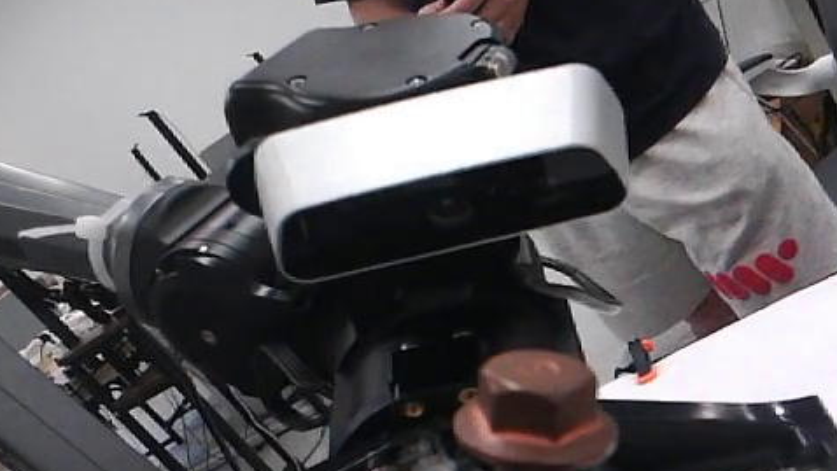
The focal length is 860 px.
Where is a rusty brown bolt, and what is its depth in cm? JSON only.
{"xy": [538, 415], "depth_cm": 9.9}
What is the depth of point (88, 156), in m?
3.490
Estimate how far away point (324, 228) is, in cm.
17.2
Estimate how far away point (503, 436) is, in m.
0.101
